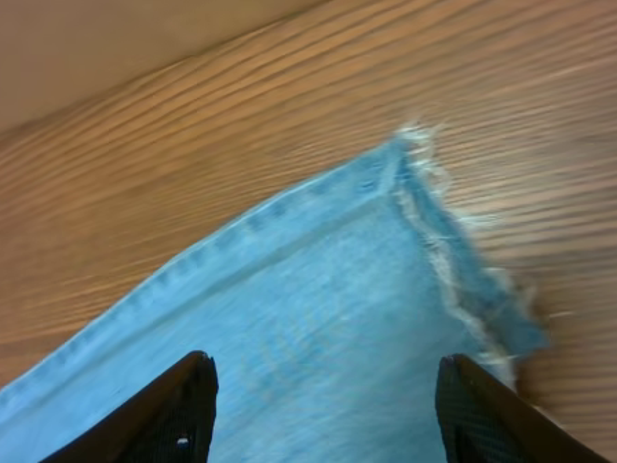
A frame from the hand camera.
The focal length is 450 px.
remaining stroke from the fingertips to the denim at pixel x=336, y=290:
5.0 inches
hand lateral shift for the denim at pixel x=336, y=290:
right: 0.2 inches
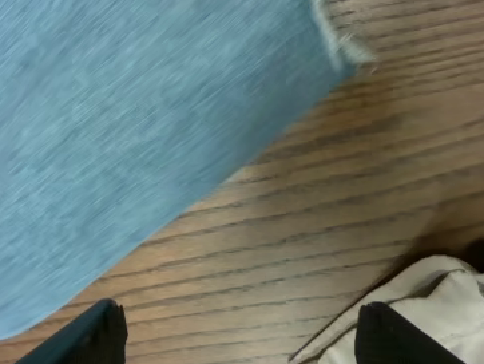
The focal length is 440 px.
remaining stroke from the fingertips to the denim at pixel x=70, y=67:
4.5 inches
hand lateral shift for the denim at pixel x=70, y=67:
left: 2.9 inches
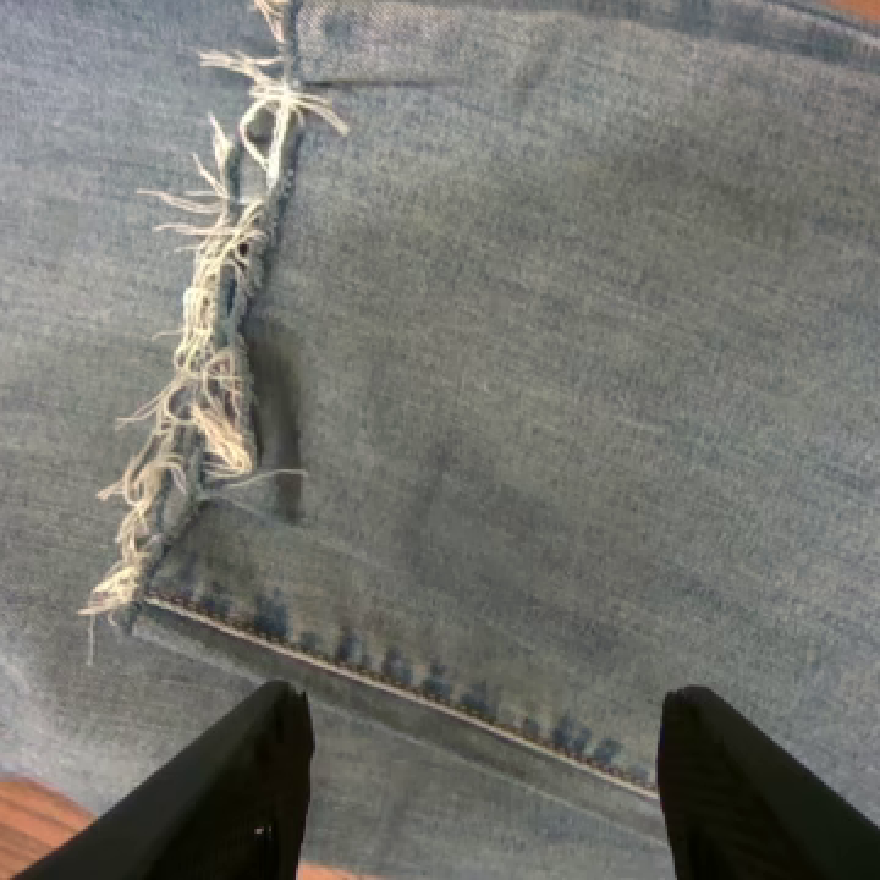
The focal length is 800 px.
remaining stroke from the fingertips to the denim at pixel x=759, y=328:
4.5 inches
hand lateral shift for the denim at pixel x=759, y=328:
right: 2.6 inches
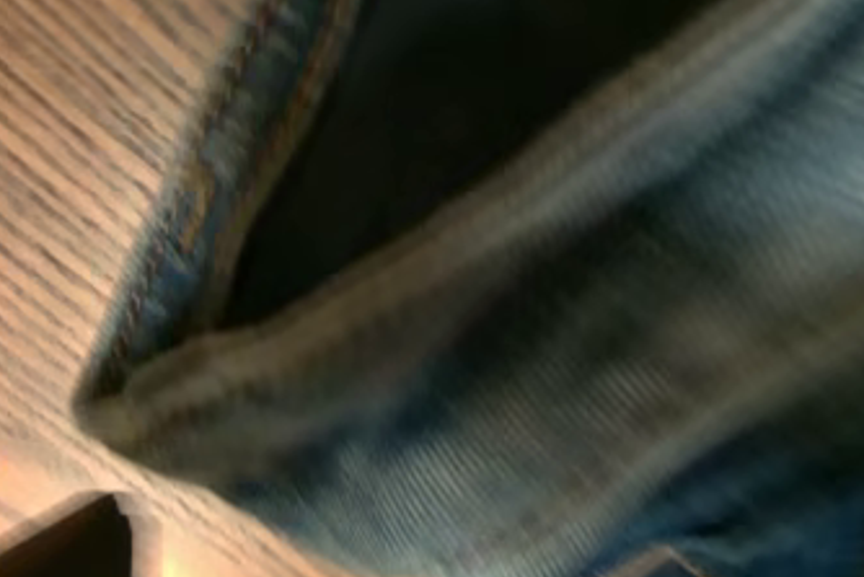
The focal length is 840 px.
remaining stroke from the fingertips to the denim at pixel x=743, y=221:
0.4 inches
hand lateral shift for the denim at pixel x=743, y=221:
right: 1.0 inches
